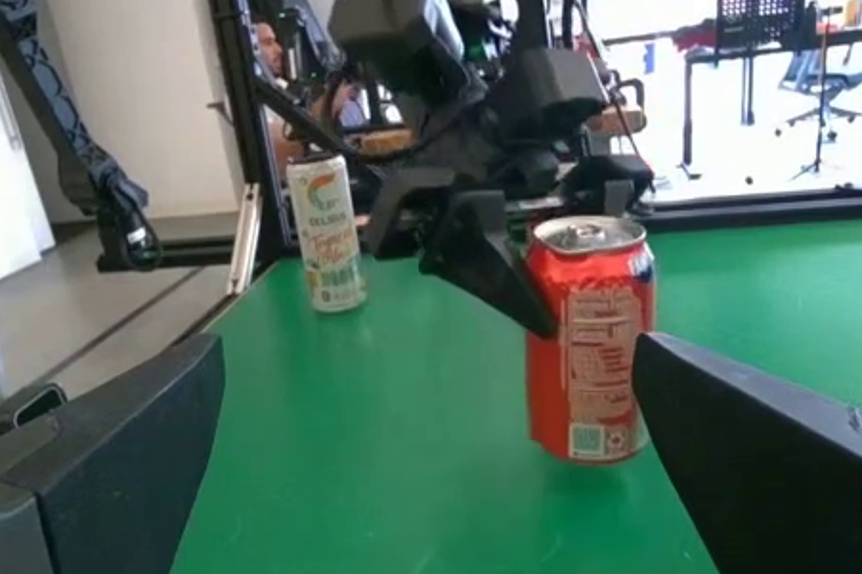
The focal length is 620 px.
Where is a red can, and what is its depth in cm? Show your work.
Pixel: (589, 253)
Endpoints: (590, 217), (590, 462)
Span in pixels = 462 − 217 = 245 px
Physical span ≈ 12.2 cm
Distance = focal length × physical span / span in pixels = 620 × 12.2 / 245 = 30.9 cm
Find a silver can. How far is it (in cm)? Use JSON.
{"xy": [318, 178], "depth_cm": 58.4}
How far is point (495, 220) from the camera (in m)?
0.312
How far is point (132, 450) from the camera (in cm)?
7.5
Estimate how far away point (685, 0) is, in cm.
332.5
